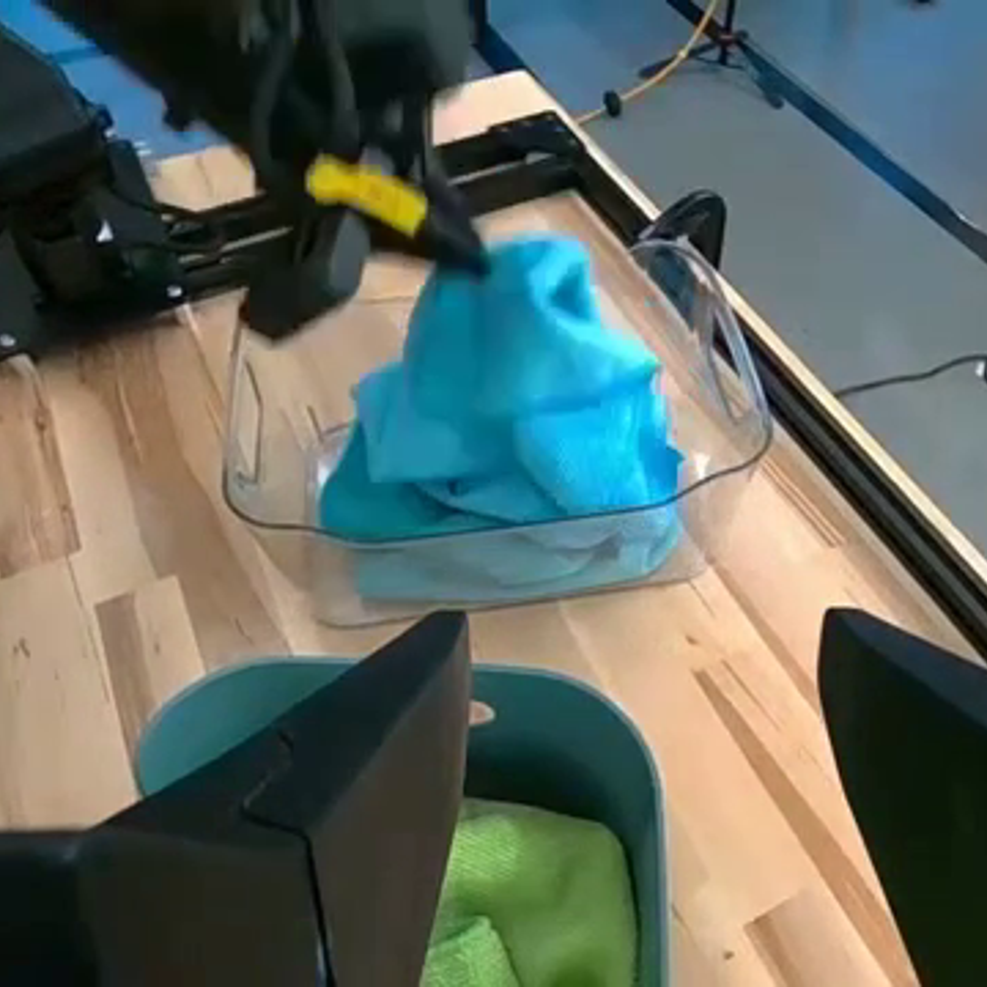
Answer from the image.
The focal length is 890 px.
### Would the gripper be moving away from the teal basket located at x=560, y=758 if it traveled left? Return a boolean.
false

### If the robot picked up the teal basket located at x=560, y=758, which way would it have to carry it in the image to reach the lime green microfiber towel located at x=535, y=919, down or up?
down

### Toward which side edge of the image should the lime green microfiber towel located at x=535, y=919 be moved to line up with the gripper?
right

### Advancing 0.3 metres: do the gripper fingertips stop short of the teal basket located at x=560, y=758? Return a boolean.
false

